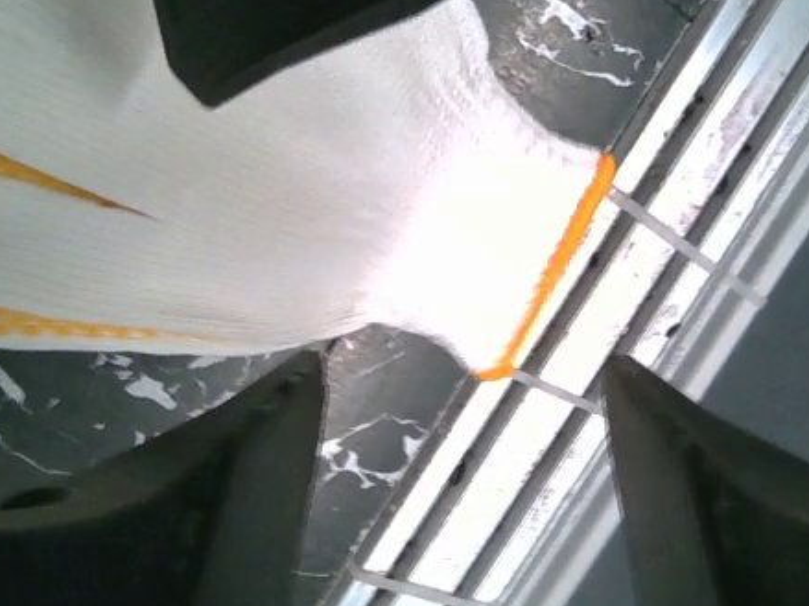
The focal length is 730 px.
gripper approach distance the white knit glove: 4.9 cm
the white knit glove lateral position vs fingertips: Left: 9.4 cm
